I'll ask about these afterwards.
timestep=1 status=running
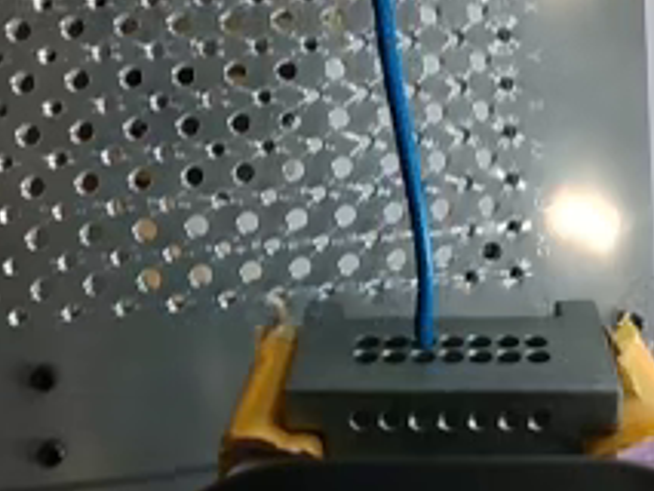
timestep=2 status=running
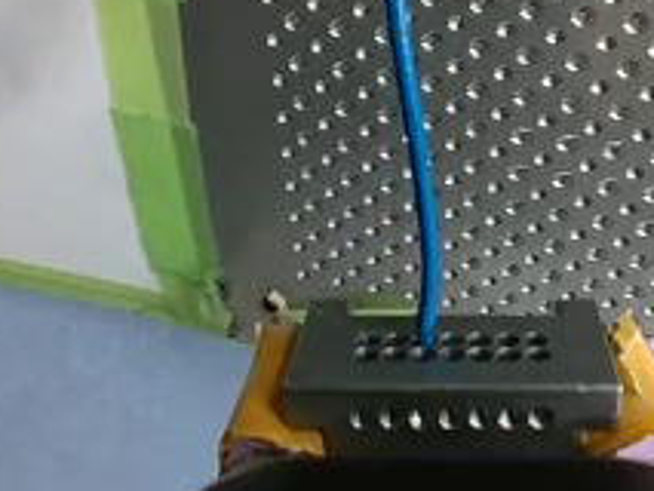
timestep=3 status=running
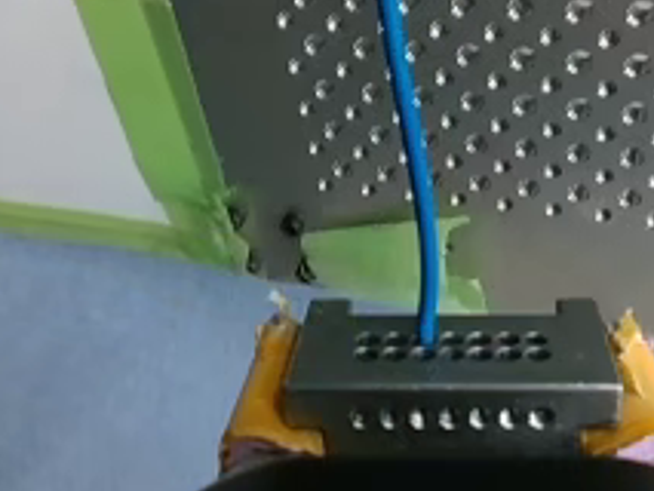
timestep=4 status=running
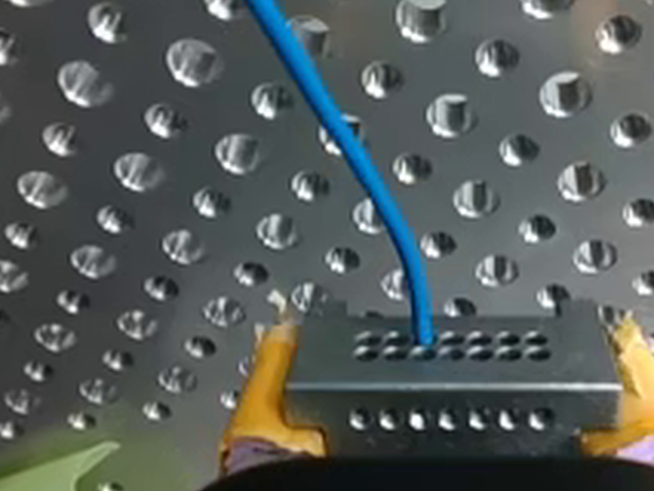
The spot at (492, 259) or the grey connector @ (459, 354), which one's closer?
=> grey connector @ (459, 354)
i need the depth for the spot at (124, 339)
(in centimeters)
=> 21.5
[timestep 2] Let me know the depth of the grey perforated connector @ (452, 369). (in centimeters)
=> 11.6
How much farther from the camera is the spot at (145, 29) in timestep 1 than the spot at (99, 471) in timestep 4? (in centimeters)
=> 11.8
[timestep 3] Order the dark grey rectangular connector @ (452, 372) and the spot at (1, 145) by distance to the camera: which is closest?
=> dark grey rectangular connector @ (452, 372)
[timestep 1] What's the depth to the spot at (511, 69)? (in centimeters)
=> 37.7
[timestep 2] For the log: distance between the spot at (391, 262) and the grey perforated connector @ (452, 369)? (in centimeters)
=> 35.4
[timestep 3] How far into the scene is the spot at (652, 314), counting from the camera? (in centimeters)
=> 38.8
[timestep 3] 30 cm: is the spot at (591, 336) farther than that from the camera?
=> No
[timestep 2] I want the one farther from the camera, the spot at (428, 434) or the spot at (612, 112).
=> spot at (612, 112)
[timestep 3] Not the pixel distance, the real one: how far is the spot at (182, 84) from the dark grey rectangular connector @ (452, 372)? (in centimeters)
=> 30.0
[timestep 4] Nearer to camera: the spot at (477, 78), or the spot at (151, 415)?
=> spot at (477, 78)
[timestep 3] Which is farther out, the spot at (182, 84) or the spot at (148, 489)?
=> spot at (148, 489)
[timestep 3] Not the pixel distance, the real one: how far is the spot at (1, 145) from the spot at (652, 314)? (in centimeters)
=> 31.7
